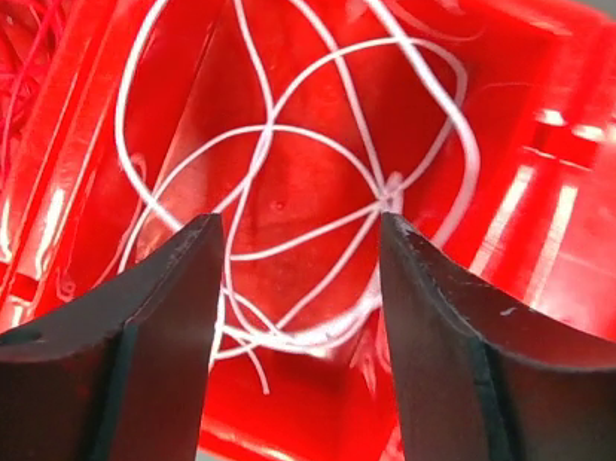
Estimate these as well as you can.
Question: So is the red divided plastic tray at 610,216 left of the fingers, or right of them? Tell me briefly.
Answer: Right!

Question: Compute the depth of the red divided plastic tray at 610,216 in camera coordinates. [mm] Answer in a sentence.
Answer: It's about 223 mm away.

